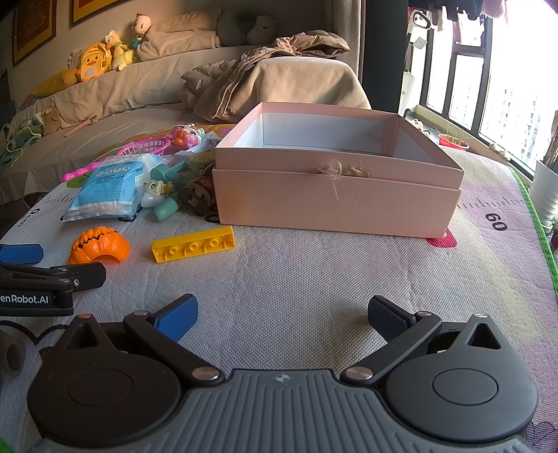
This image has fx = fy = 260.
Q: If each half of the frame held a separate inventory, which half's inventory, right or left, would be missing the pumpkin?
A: Right
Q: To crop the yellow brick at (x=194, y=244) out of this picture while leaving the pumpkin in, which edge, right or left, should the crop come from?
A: Right
